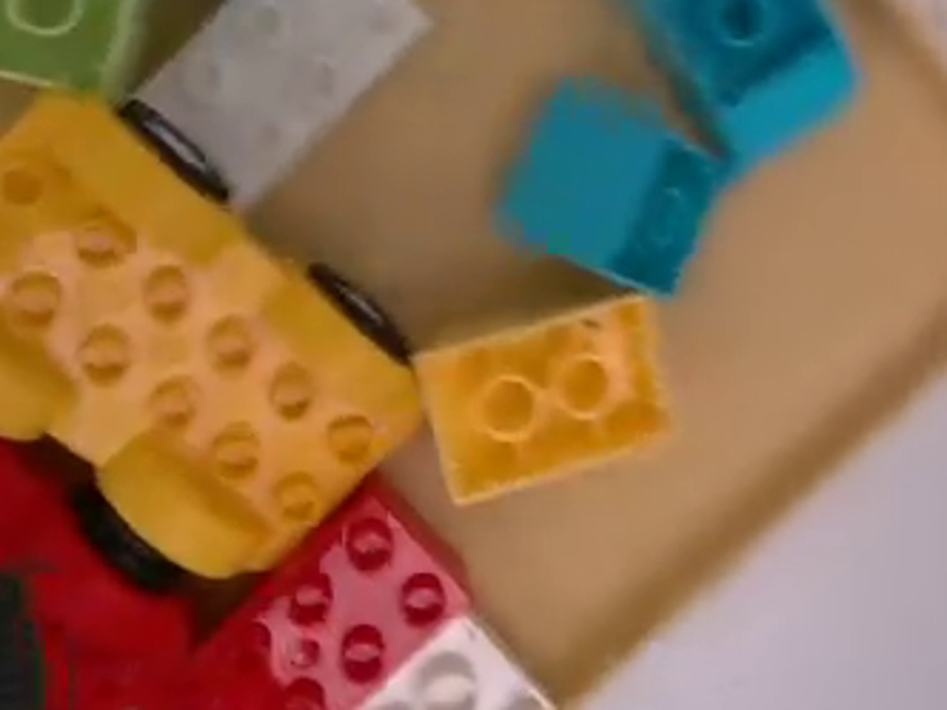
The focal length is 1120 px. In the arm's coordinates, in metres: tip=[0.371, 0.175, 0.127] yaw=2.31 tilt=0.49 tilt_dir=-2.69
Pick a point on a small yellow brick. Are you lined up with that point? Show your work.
Small yellow brick: at (546, 400)
Going straight down, the gripper lands at: (454, 399)
Error right in the picture ≈ 0.019 m
Error up in the picture ≈ -0.001 m
Picture right, in the arm's axes = (cos(yaw), sin(yaw)) = (cos(2.31), sin(2.31)) = (-0.674, 0.739)
Picture up, in the arm's axes = (-sin(yaw), cos(yaw)) = (-0.739, -0.674)
Move = error right × picture right + error up × picture up = 0.019 × (-0.674, 0.739) + (-0.001) × (-0.739, -0.674) = (-0.012, 0.015) m
Goal = tip + move = (0.371, 0.175) + (-0.012, 0.015) = (0.359, 0.190) m
Length of the move = √((-0.012)² + 0.015²) = 0.019 m
Lined up (within 0.02 m)? 0.019 < 0.02, so yes
